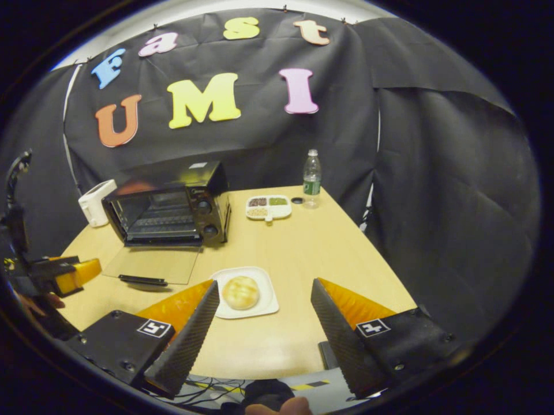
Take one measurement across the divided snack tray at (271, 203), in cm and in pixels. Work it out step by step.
True size ≈ 15.5 cm
Edges: (245, 208), (291, 205)
Size in the image = √((291 − 245)² + (208 − 205)²) = 46 px
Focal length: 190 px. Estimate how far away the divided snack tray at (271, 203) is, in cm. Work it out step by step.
Distance from the camera = focal length × true size / size in the image = 190 × 15.5 / 46 = 64.0 cm
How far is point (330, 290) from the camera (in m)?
0.12
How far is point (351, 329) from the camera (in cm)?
6.9
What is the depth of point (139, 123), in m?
0.68
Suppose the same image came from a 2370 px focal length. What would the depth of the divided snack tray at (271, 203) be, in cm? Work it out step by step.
Distance from the camera = focal length × true size / size in the image = 2370 × 15.5 / 46 = 798.6 cm
